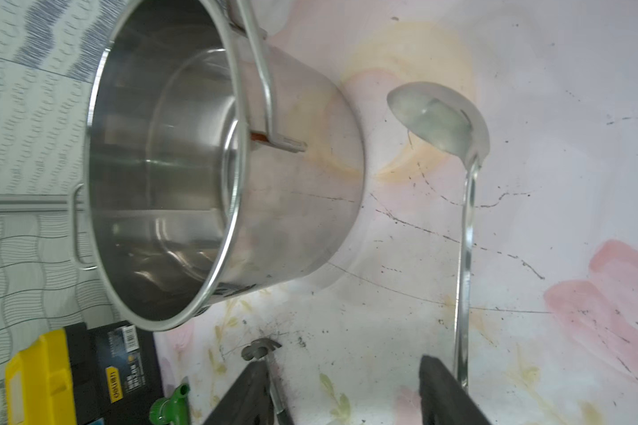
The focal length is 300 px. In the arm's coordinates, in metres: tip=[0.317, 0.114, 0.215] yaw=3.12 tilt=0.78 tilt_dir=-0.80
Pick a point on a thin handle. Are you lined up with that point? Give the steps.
Thin handle: at (280, 141)
Spot straight below the gripper: (474, 278)
Error right in the picture ≈ -0.093 m
Error up in the picture ≈ 0.096 m
Picture right, in the arm's axes = (cos(yaw), sin(yaw)) = (cos(3.12), sin(3.12)) = (-1.000, 0.022)
Picture up, in the arm's axes = (-sin(yaw), cos(yaw)) = (-0.022, -1.000)
Move = error right × picture right + error up × picture up = -0.093 × (-1.000, 0.022) + 0.096 × (-0.022, -1.000) = (0.091, -0.098) m
Target = tip + move = (0.317, 0.114) + (0.091, -0.098) = (0.408, 0.016) m
Length of the move = √(0.091² + (-0.098)²) = 0.134 m
Lined up (within 0.02 m)? 0.134 ≥ 0.02, so no
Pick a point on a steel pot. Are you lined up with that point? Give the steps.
Steel pot: at (224, 163)
Spot straight below the gripper: (474, 278)
Error right in the picture ≈ -0.341 m
Error up in the picture ≈ 0.125 m
Picture right, in the arm's axes = (cos(yaw), sin(yaw)) = (cos(3.12), sin(3.12)) = (-1.000, 0.022)
Picture up, in the arm's axes = (-sin(yaw), cos(yaw)) = (-0.022, -1.000)
Move = error right × picture right + error up × picture up = -0.341 × (-1.000, 0.022) + 0.125 × (-0.022, -1.000) = (0.338, -0.133) m
Target = tip + move = (0.317, 0.114) + (0.338, -0.133) = (0.655, -0.019) m
Length of the move = √(0.338² + (-0.133)²) = 0.363 m
Lined up (within 0.02 m)? 0.363 ≥ 0.02, so no
